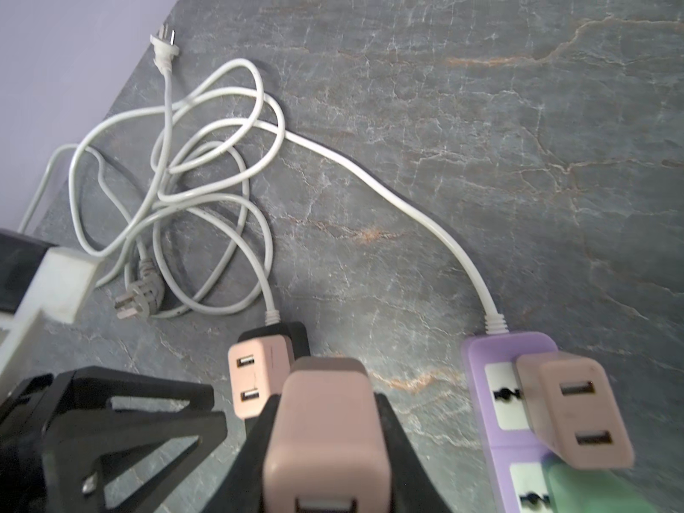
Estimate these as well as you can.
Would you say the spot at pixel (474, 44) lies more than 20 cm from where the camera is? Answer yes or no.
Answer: Yes.
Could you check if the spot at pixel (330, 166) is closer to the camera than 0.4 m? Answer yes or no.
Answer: Yes.
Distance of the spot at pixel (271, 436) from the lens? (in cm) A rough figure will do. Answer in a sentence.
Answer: Along the camera's viewing axis, the spot at pixel (271, 436) is 7 cm out.
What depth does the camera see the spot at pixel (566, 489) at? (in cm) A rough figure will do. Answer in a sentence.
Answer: The spot at pixel (566, 489) is at a depth of 14 cm.
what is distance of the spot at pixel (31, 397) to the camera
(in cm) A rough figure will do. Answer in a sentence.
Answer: The distance between the lens and the spot at pixel (31, 397) is 14 cm.
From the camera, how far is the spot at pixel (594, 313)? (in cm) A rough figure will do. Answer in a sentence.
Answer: The spot at pixel (594, 313) lies at roughly 20 cm from the camera.
